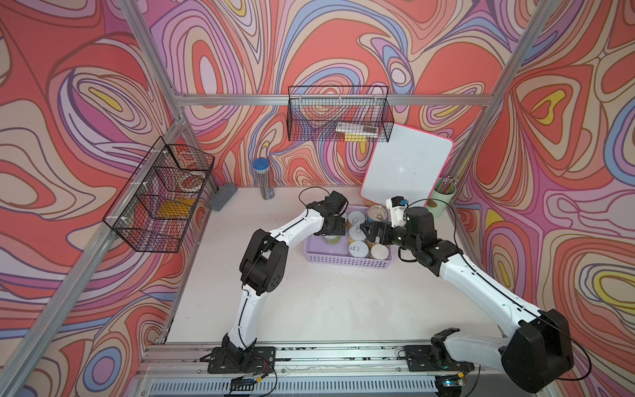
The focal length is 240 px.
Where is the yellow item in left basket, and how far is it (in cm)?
(174, 208), 72.8 cm
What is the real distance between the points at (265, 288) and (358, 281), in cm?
46.2
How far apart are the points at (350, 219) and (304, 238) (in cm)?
41.3
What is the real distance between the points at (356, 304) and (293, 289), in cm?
23.4
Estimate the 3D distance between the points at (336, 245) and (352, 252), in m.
0.081
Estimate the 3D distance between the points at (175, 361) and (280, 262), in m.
0.553
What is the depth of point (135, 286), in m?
0.742
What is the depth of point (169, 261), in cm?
90.9
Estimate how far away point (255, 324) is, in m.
0.648
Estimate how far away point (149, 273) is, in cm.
80.0
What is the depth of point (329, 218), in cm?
72.5
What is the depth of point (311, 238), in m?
1.032
